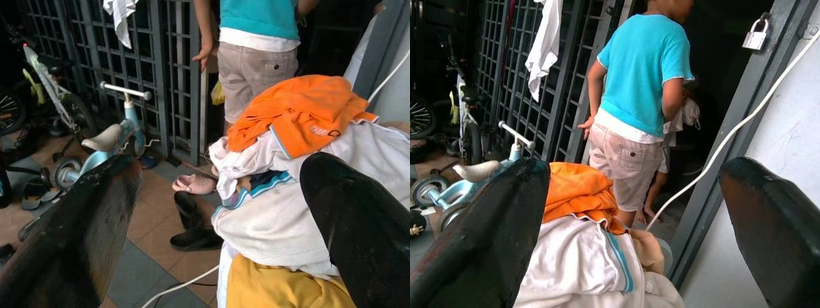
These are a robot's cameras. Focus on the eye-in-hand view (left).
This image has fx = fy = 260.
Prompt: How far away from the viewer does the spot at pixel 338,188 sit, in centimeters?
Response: That's 7.8 cm.

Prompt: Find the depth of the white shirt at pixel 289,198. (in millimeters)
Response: Looks like 323 mm.

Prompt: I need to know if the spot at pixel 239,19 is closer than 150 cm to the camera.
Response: Yes

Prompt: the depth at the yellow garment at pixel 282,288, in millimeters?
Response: 284 mm from the camera.

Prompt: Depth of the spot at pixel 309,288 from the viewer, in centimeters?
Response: Somewhere near 28.4 cm.

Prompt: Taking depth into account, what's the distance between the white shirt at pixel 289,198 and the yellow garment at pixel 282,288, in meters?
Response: Looks like 0.102 m.

